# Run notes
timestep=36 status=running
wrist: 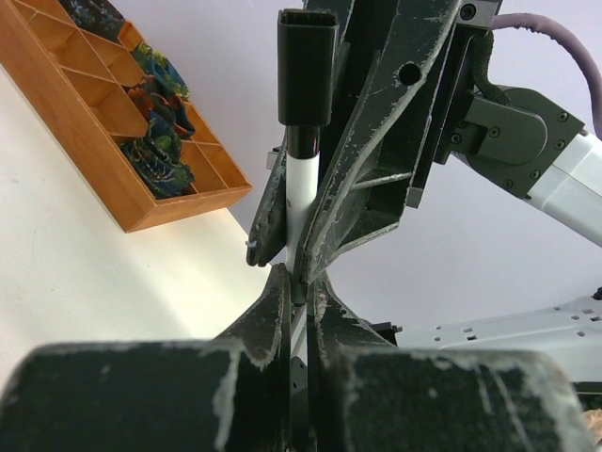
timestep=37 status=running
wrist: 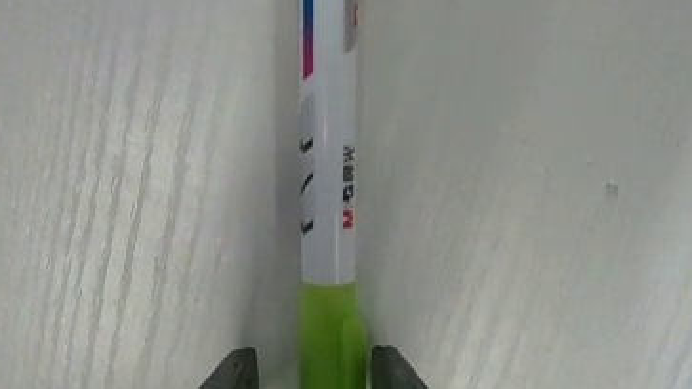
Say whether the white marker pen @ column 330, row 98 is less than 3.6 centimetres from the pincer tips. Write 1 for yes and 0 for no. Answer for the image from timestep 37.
0
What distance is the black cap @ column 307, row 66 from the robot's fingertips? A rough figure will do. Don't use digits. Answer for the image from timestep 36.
nine centimetres
